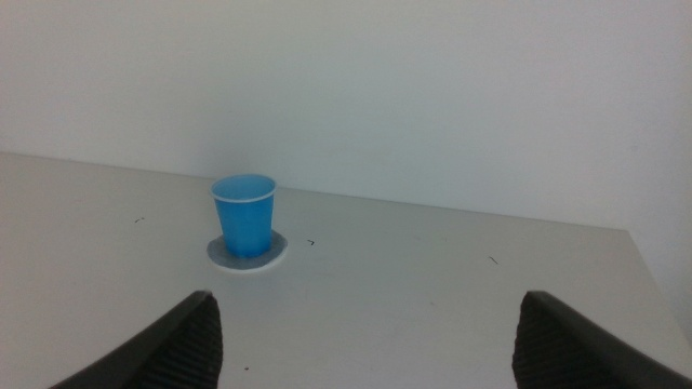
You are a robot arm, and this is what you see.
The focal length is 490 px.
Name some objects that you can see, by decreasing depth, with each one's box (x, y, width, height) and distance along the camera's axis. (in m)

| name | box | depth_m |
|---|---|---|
| gray round coaster | [207, 230, 81, 43] | 0.538 |
| blue plastic cup | [210, 174, 66, 84] | 0.502 |

